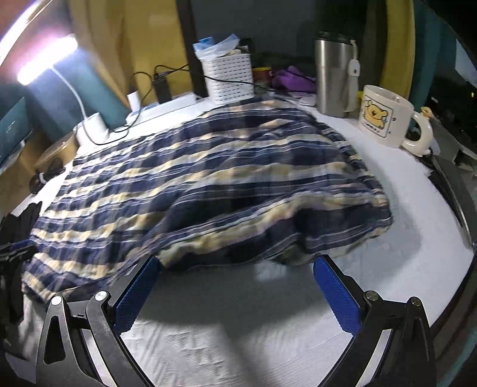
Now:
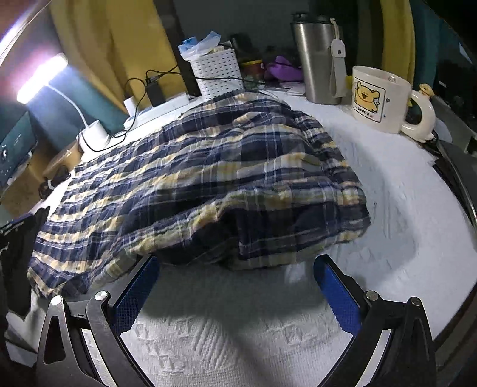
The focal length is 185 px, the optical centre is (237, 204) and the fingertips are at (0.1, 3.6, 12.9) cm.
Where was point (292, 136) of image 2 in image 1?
[331, 147]
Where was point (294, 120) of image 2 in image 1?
[321, 131]
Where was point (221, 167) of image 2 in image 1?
[275, 168]
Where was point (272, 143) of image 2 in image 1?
[316, 150]
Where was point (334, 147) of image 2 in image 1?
[359, 158]
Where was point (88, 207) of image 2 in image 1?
[97, 202]
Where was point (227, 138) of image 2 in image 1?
[269, 141]
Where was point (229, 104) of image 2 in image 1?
[256, 109]
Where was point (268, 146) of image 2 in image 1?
[314, 154]
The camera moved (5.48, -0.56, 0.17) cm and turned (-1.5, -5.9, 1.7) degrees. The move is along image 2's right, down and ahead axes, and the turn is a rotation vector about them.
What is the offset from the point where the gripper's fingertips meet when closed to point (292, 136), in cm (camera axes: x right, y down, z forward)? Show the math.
Same point in image 1: (331, 147)
Lens distortion: too large to triangulate
Depth ≈ 13.6 cm
Right of the camera ≈ 4.4 cm
Down from the camera ≈ -5.4 cm
Offset = (right, down, depth) − fingertips = (4.4, -5.4, 13.6) − (0.1, 3.6, 12.9) = (4.3, -9.0, 0.7) cm
Between the fingers? no
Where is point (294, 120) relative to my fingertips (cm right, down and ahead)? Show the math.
Same point in image 1: (321, 131)
Lens distortion: too large to triangulate
Depth ≈ 17.7 cm
Right of the camera ≈ 6.1 cm
Down from the camera ≈ -9.0 cm
Offset = (right, down, depth) − fingertips = (6.1, -9.0, 17.7) − (0.1, 3.6, 12.9) = (6.0, -12.6, 4.8) cm
Between the fingers? no
